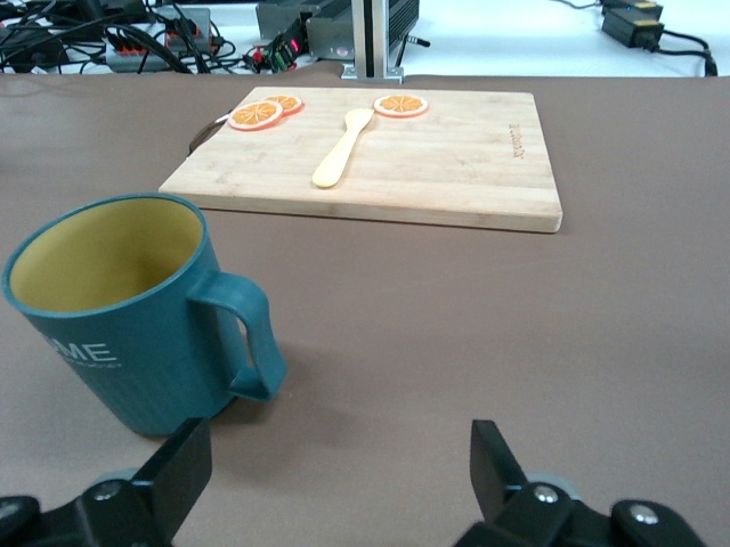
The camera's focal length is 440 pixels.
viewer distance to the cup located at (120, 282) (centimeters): 24.1
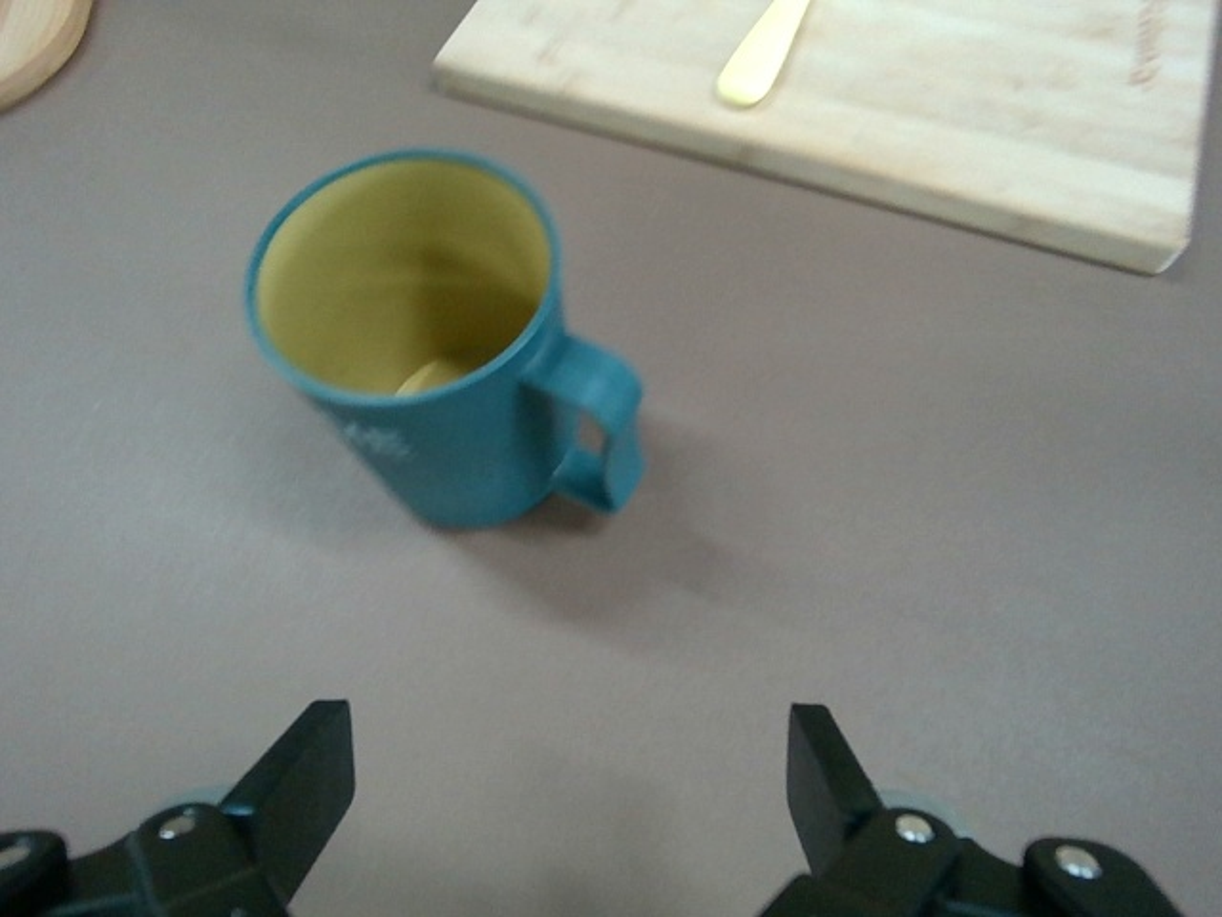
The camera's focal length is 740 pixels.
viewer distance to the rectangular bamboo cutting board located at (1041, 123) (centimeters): 31.2
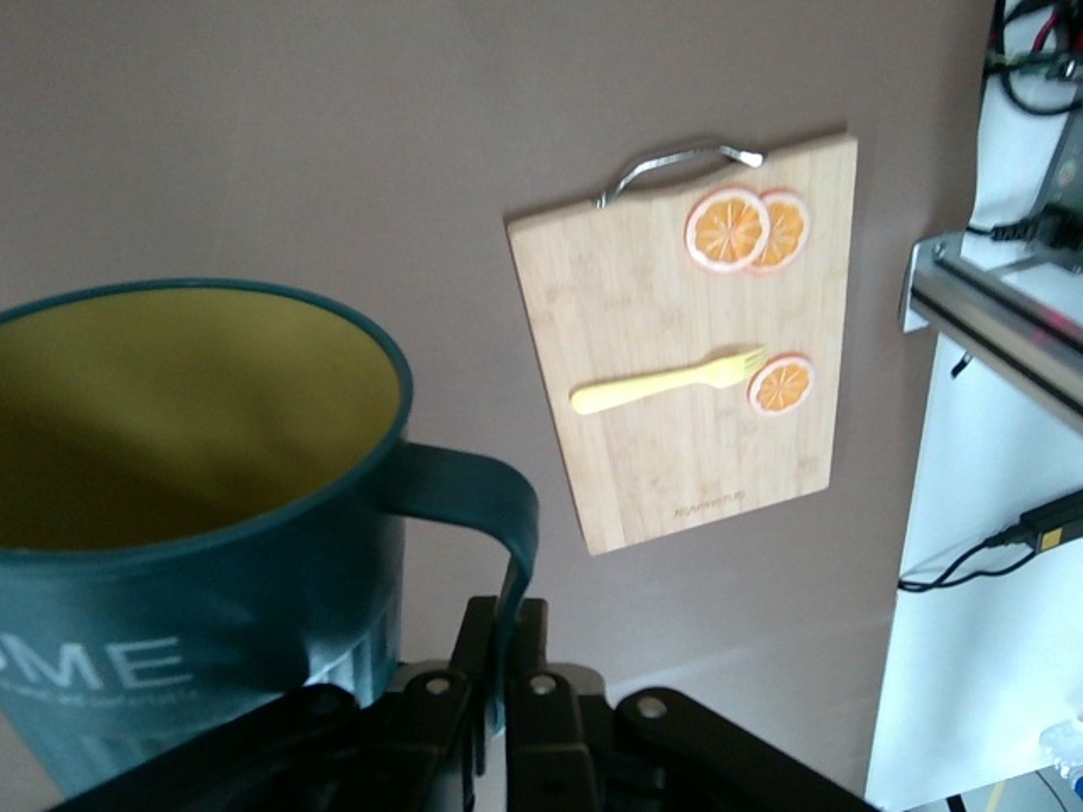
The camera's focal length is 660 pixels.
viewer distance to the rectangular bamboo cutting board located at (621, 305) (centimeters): 46.8
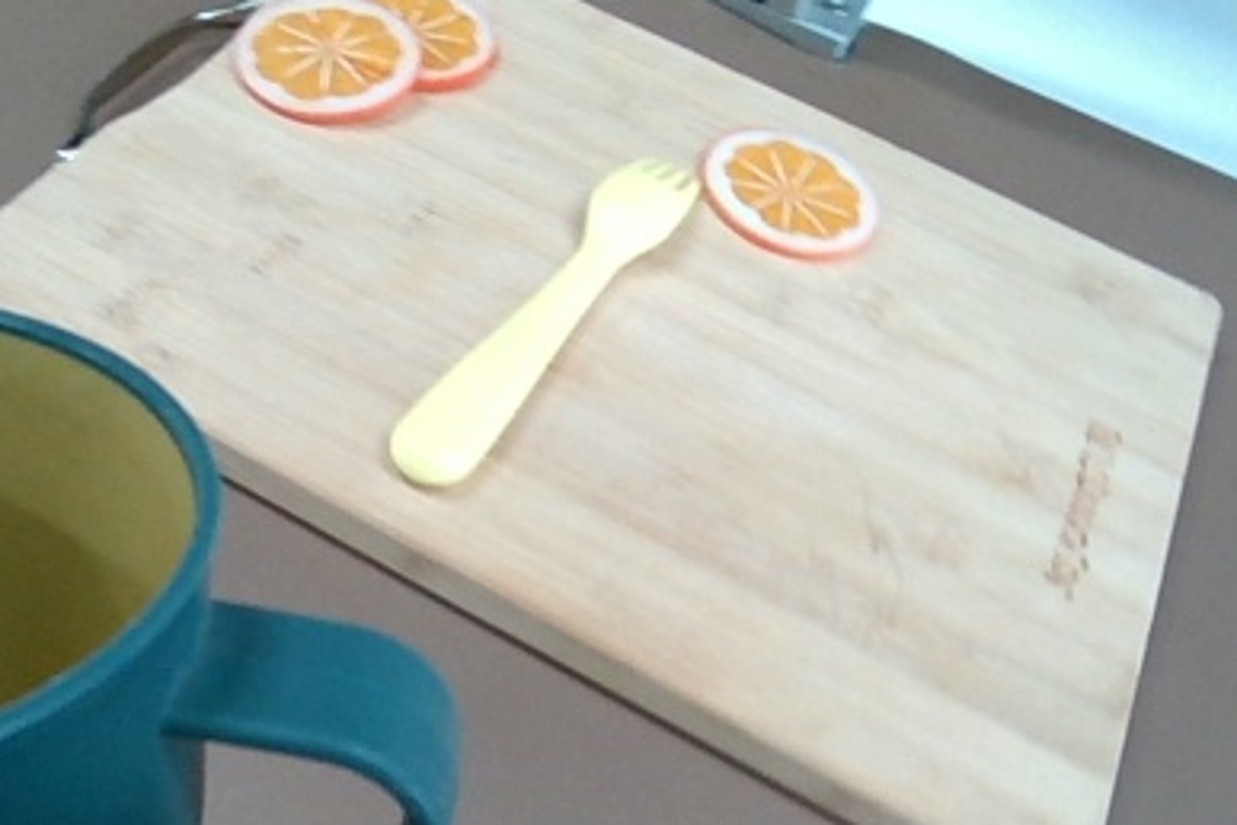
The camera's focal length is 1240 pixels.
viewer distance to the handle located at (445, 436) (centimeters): 31.7
